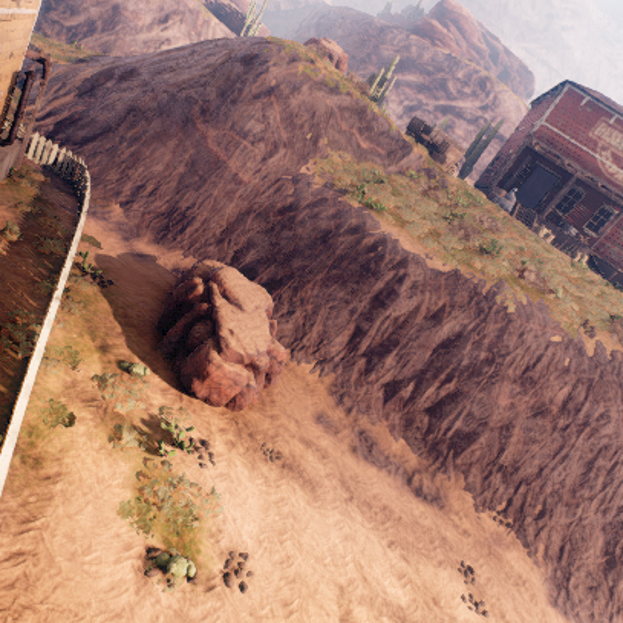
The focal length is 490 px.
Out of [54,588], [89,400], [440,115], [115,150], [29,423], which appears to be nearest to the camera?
[54,588]

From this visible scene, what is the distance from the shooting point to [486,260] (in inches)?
711

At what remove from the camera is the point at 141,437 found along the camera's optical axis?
29.0ft

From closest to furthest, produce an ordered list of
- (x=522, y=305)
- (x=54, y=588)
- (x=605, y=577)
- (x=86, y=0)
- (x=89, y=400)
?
1. (x=54, y=588)
2. (x=89, y=400)
3. (x=605, y=577)
4. (x=522, y=305)
5. (x=86, y=0)

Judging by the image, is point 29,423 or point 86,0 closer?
point 29,423

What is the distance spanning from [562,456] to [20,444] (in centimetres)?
1413

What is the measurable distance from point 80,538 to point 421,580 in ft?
23.0

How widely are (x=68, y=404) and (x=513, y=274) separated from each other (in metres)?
15.1

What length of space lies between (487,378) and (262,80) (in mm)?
14333

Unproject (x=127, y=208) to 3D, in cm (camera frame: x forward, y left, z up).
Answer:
(1778, 682, 373)

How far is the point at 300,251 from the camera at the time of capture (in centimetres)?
1707

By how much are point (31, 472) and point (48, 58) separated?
39.6 ft

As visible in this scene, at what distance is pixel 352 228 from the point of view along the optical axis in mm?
17310

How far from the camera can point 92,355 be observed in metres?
10.0

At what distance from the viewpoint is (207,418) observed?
34.5 ft

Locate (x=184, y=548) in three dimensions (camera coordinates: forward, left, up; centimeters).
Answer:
(734, 202, -376)

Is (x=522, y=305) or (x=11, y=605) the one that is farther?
(x=522, y=305)

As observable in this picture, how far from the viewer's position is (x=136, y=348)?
36.8 feet

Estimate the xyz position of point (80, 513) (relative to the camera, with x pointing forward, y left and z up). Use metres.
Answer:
(6.85, 3.47, -3.03)

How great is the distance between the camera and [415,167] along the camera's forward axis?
24378 millimetres

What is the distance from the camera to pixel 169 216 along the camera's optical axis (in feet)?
58.5

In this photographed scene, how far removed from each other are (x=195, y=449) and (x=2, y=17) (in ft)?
28.6

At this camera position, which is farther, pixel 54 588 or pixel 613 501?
pixel 613 501
